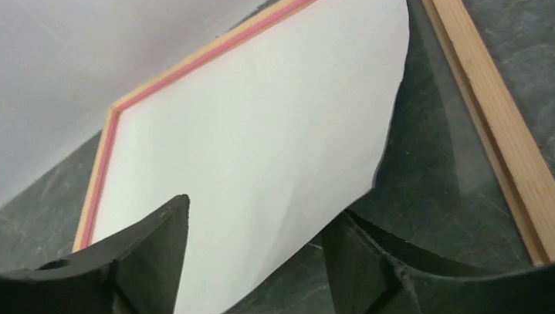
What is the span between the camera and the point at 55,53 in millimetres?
429

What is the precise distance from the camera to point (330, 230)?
128 millimetres

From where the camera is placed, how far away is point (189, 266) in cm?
28.0

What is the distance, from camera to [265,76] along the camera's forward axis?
1.082ft

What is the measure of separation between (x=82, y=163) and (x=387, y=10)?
465mm

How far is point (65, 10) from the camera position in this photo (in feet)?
1.28

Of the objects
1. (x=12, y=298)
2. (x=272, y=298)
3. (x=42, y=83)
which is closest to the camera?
(x=12, y=298)

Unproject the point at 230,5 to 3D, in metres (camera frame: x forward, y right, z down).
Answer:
(0.432, -0.062, -0.196)

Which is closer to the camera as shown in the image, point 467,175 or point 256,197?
point 467,175

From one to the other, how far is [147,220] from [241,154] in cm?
19.1

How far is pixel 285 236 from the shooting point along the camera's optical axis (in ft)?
0.77

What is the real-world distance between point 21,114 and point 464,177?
0.59 metres

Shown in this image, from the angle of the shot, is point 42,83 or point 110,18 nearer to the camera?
point 110,18

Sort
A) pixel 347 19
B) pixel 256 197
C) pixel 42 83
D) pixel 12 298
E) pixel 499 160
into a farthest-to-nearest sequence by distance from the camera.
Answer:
1. pixel 42 83
2. pixel 347 19
3. pixel 256 197
4. pixel 499 160
5. pixel 12 298

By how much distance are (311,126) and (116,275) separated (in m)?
0.21

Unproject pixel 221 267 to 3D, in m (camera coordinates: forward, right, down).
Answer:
(0.259, -0.044, 0.087)

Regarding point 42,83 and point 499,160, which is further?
point 42,83

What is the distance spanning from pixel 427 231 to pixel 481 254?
0.03 meters

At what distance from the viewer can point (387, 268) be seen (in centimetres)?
7.4

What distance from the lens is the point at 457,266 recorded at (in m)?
0.07

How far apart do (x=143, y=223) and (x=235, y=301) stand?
6.52 inches

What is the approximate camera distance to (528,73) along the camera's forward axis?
21.5cm

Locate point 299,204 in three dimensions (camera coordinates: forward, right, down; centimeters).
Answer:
(24.2, 1.6, 3.4)
